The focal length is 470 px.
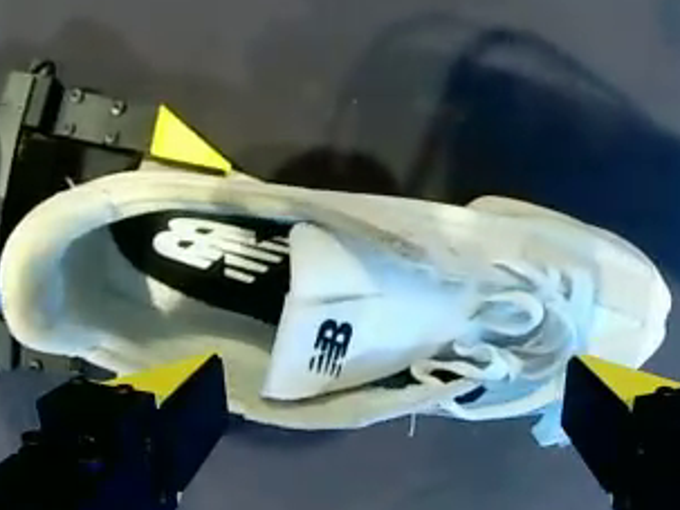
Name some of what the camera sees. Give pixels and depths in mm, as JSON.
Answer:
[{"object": "dark insole", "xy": [187, 250], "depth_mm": 187}]

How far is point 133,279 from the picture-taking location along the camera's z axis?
0.630 ft

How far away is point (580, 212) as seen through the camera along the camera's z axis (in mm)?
246

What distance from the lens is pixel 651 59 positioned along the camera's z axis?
24.2 centimetres

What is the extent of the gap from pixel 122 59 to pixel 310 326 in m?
0.18

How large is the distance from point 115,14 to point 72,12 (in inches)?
1.12

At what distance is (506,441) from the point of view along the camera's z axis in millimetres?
256

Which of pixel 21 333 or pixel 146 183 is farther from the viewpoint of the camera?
pixel 146 183

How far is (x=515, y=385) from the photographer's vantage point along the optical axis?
163 millimetres

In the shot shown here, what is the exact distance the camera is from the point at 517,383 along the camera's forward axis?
0.16 metres

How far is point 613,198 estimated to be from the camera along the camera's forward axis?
0.814ft

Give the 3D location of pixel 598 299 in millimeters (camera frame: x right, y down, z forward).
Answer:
(111, 23, 183)

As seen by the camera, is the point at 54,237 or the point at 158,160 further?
the point at 158,160

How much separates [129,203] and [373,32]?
0.16m

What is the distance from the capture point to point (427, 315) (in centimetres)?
14.5

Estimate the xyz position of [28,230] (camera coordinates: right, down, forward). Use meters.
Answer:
(-0.084, -0.003, 0.106)

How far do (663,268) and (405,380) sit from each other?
21.6 centimetres

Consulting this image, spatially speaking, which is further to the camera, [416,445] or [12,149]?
[416,445]
